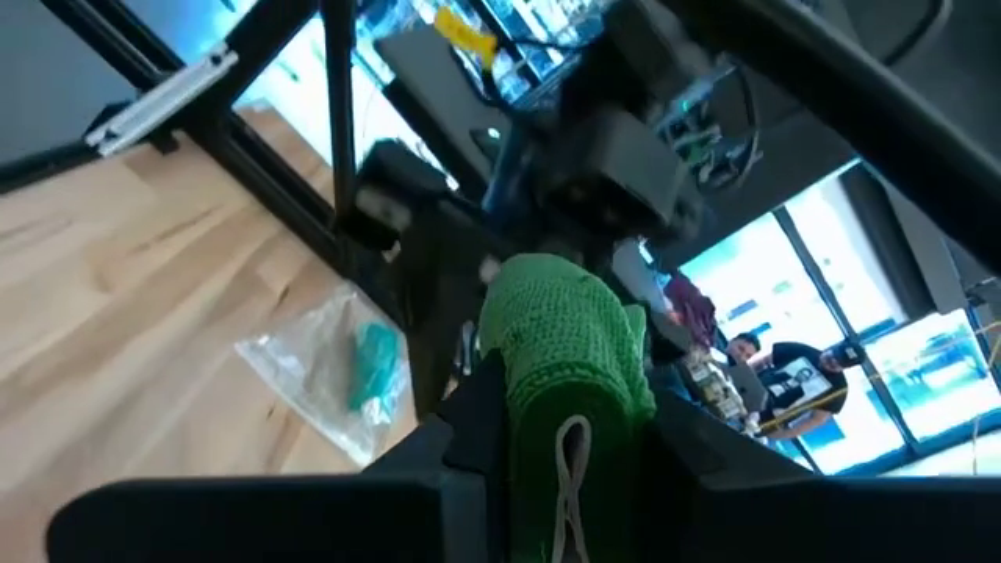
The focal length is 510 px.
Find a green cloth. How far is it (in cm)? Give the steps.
Location: (565, 333)
Opposite edges: (509, 415), (653, 398)
Apparent size = √((653 − 509)² + (415 − 398)²) = 145 px
Physical size ≈ 2.3 cm
Depth = focal length × physical size / apparent size = 510 × 2.3 / 145 = 8.1 cm
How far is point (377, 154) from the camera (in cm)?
21.4
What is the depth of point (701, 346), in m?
2.329
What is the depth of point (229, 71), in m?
0.494
